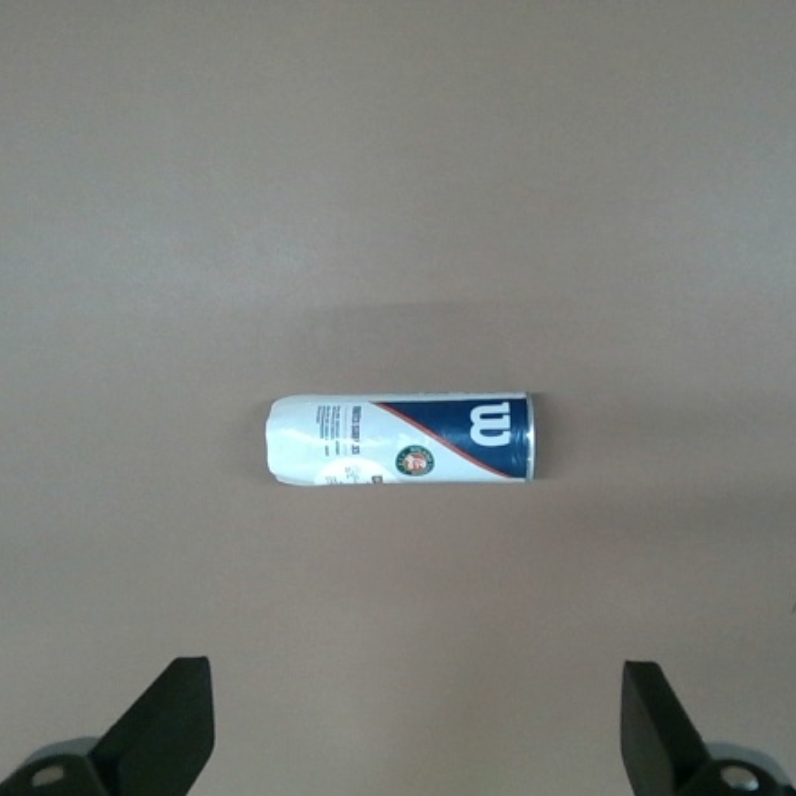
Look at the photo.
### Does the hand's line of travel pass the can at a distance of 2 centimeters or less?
no

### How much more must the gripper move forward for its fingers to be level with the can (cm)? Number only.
38.2

